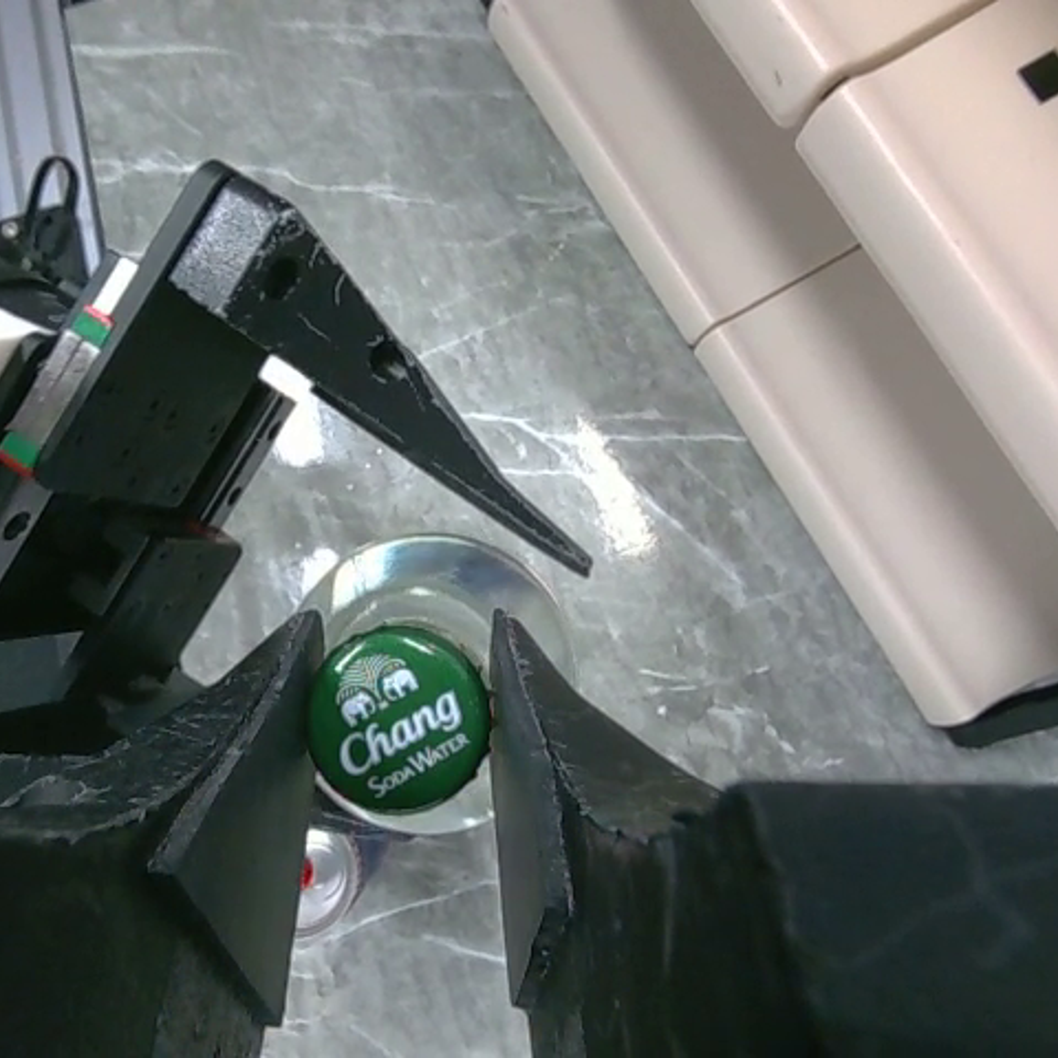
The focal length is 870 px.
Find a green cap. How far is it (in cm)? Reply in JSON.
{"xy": [371, 693], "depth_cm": 10.4}
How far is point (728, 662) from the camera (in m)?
0.456
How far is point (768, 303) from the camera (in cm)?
45.1
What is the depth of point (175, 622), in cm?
22.1
